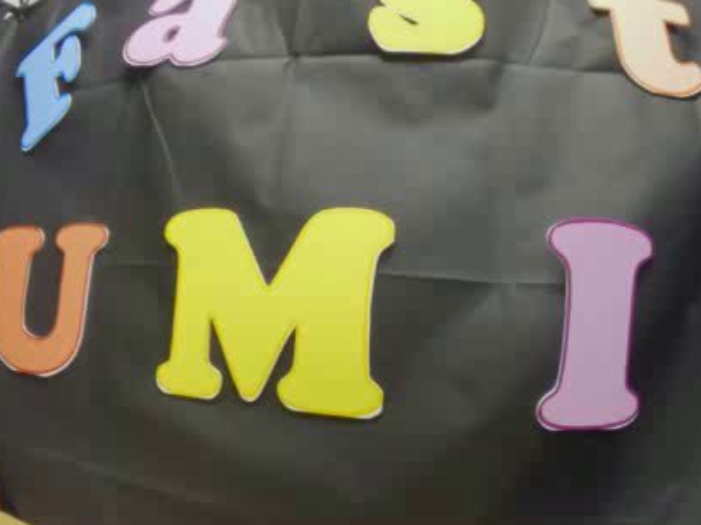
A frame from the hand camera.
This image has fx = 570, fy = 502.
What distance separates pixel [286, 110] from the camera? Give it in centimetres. Approximately 86.0 cm.
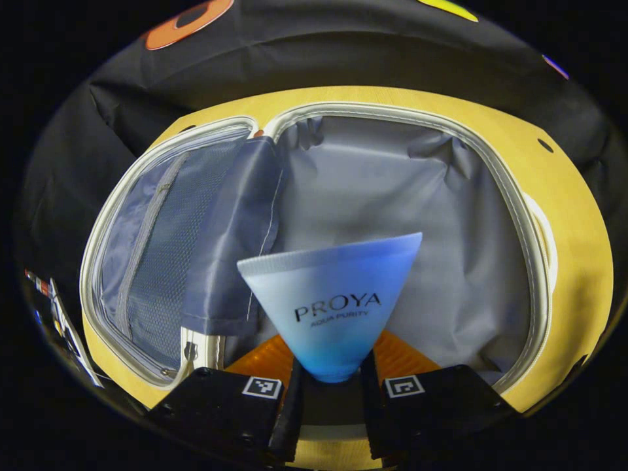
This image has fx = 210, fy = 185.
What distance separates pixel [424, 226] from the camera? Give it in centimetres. Approximately 16.2 cm.
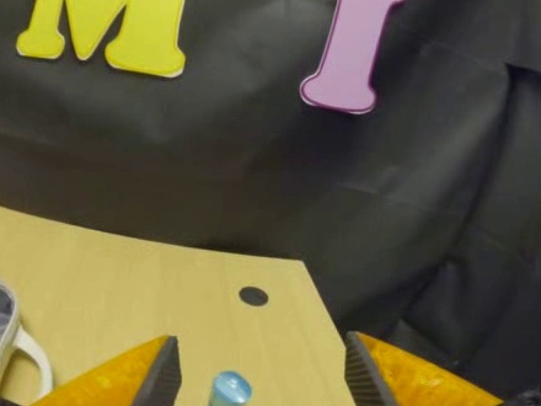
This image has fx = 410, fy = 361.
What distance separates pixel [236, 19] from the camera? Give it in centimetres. Approximately 65.0 cm.
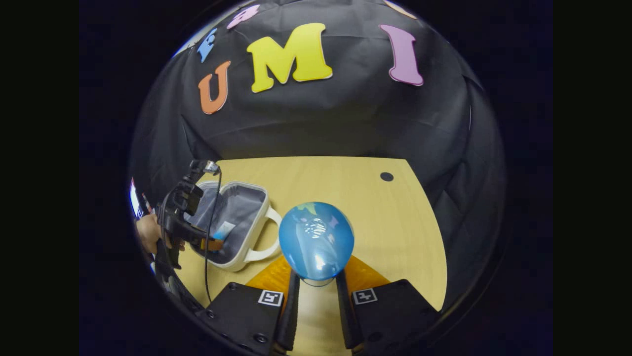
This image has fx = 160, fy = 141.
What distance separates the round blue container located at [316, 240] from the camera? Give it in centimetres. Approximately 8.1 cm.
